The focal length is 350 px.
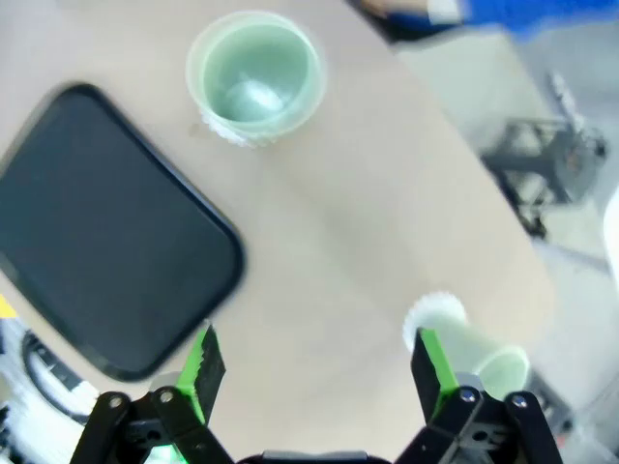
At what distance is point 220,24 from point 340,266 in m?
0.32

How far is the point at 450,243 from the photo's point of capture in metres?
0.44

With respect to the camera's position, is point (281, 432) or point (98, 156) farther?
point (281, 432)

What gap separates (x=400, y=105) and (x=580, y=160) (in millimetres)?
1073

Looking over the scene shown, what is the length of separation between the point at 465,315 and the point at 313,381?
23.4 centimetres

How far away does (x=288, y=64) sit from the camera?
26.9 centimetres

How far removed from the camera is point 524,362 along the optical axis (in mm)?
319

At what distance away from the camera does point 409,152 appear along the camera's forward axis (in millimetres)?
405

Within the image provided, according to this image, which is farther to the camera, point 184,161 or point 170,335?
point 170,335

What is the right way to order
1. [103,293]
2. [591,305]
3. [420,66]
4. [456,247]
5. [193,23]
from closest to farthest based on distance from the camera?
[193,23], [103,293], [456,247], [420,66], [591,305]

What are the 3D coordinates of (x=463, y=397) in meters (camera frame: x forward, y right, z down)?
(0.093, 0.046, 0.047)

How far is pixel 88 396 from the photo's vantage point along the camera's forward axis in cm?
53.9

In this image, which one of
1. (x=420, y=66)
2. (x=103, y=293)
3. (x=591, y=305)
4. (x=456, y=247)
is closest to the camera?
(x=103, y=293)

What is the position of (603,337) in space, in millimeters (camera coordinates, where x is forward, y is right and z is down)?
(1859, 2110, 682)

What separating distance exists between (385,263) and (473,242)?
13.3 centimetres

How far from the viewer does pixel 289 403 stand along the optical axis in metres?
0.45

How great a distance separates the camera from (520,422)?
79 mm

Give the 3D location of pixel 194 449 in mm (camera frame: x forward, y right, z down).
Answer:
(74, -29, 51)

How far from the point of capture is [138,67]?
33.2 centimetres

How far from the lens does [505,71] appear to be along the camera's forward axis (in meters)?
1.30

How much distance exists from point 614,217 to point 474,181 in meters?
0.40

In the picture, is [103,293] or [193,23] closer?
[193,23]

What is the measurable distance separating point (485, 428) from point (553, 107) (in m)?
1.89
